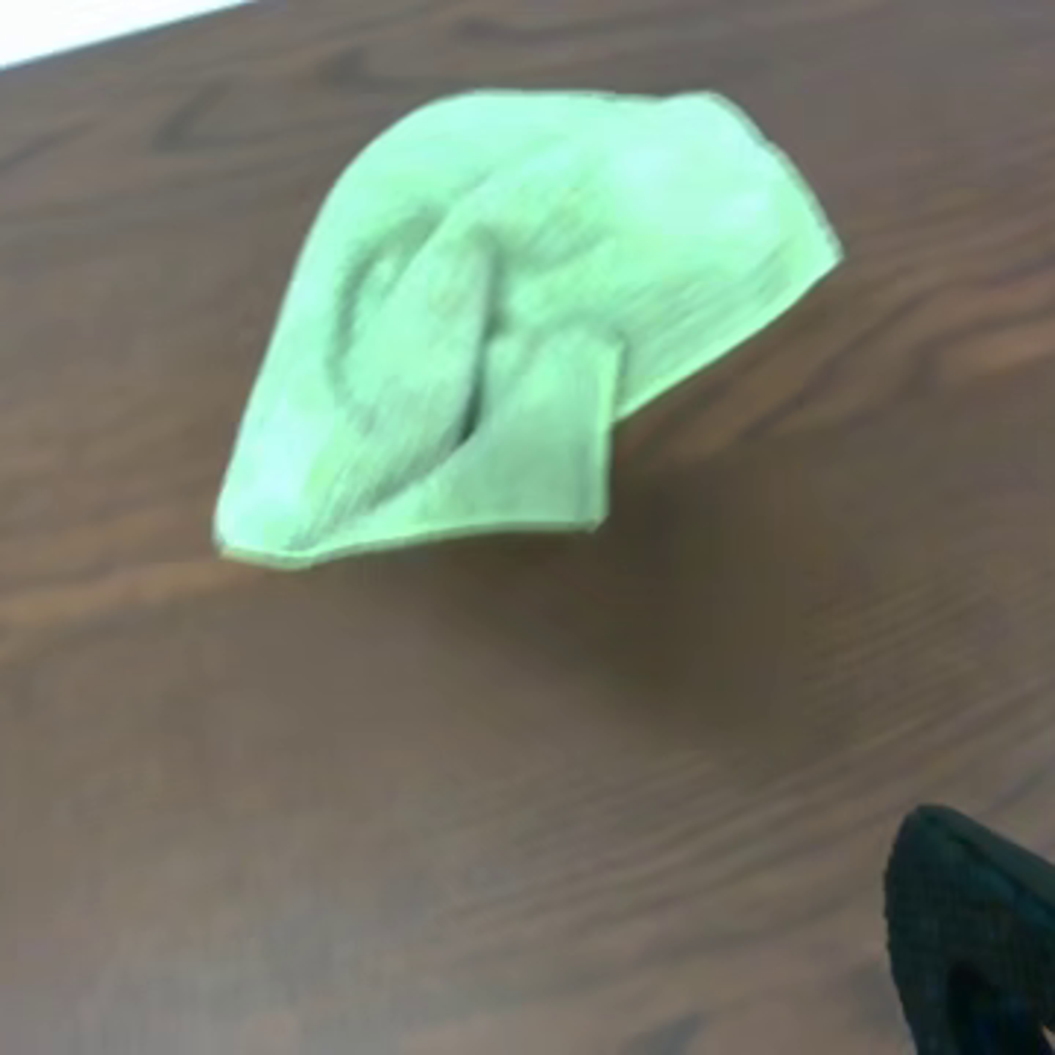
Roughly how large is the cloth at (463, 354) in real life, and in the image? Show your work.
Real span ~ 27.3 cm
Endpoints: (268, 567), (706, 91)
Apparent span = sqrt((706 - 268)**2 + (567 - 91)**2) = 647 px
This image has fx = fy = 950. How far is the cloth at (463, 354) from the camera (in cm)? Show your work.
Depth = focal length * real span / apparent span = 950 * 27.3 / 647 = 40.1 cm
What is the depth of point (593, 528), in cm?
35.7
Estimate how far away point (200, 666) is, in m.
0.35
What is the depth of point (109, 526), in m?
0.38
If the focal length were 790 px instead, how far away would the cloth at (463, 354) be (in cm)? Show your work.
Depth = focal length * real span / apparent span = 790 * 27.3 / 647 = 33.3 cm
